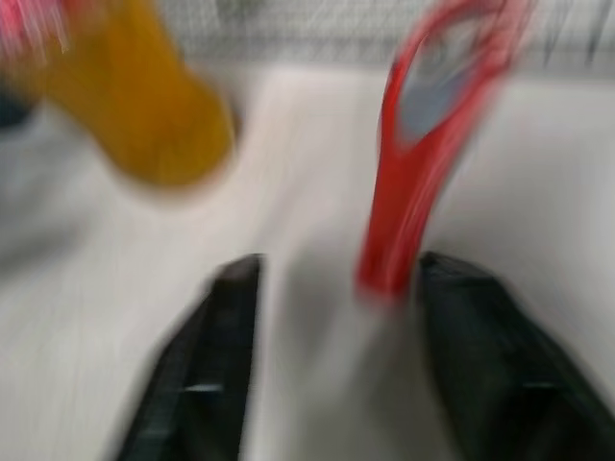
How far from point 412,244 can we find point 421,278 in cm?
1.2

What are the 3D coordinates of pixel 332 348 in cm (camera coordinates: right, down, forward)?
(0.8, 3.4, 10.6)

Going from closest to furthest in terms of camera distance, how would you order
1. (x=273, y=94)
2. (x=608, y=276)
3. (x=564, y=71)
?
(x=608, y=276) → (x=564, y=71) → (x=273, y=94)

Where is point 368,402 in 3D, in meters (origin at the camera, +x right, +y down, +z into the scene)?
(0.017, 0.044, 0.095)

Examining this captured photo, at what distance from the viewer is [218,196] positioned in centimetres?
16.7

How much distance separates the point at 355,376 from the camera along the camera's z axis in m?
0.100

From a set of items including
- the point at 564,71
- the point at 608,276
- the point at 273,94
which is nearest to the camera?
the point at 608,276

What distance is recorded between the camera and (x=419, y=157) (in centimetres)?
9.9

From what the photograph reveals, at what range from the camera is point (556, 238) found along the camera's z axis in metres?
0.104

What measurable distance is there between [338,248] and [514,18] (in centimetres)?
8.6

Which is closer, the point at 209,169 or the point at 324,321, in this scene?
the point at 324,321

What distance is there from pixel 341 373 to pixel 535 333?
52 millimetres

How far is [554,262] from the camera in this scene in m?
0.100

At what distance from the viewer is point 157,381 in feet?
0.207

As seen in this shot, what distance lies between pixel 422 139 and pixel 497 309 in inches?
2.03

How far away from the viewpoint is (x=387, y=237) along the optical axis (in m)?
0.100

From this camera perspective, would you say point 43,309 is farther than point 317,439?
Yes

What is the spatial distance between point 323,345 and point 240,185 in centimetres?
8.4

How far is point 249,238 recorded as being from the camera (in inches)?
5.69

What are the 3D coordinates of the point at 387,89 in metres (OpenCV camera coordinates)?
(0.029, -0.048, 0.129)

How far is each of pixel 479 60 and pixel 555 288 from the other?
0.066 m

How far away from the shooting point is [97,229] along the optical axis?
0.593 ft

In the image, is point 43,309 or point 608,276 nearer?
point 608,276
